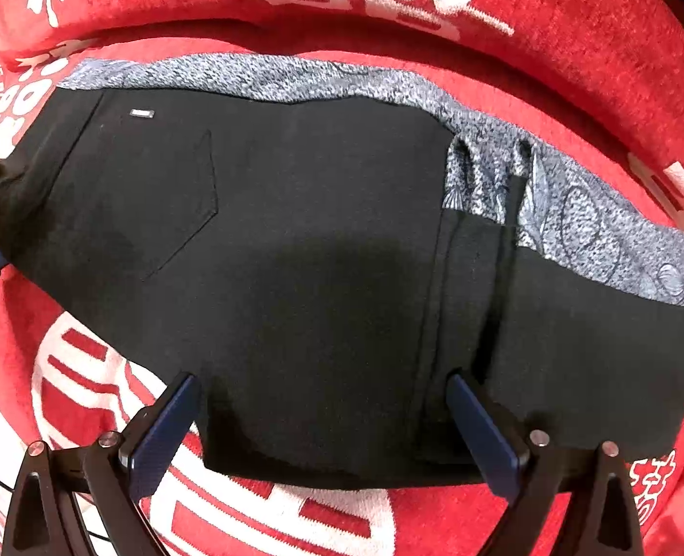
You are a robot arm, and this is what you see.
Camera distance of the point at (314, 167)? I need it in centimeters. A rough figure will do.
14 cm

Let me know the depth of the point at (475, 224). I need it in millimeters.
119 mm

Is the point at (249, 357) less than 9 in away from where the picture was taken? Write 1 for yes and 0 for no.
1

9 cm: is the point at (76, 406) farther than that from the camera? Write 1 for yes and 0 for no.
1

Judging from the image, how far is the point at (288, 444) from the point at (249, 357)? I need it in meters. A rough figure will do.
0.04 m

